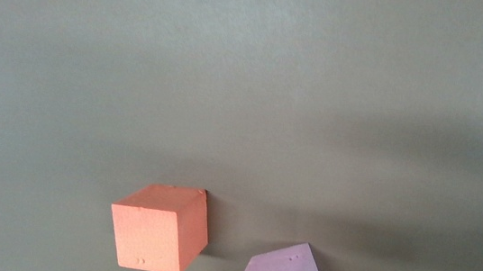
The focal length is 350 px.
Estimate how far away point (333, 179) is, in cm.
31.3
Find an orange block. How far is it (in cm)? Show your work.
Location: (159, 222)
Opposite edges: (114, 229), (206, 229)
Span in pixels = 206 - 114 = 92 px
Real span ~ 8.2 cm
Depth = focal length * real span / span in pixels = 350 * 8.2 / 92 = 31.2 cm
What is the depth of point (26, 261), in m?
0.41
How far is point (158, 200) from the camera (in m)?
0.31
